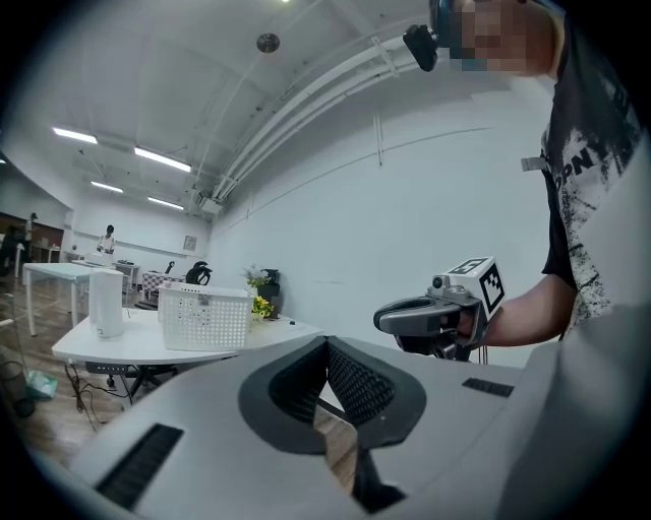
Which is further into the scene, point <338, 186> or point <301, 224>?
Point <301, 224>
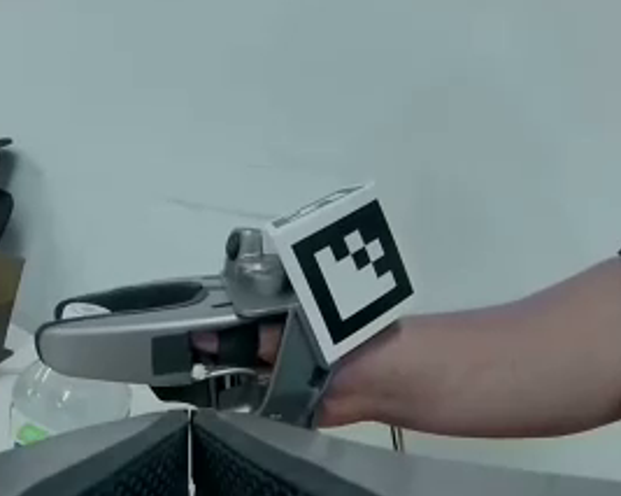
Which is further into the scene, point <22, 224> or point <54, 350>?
Point <22, 224>
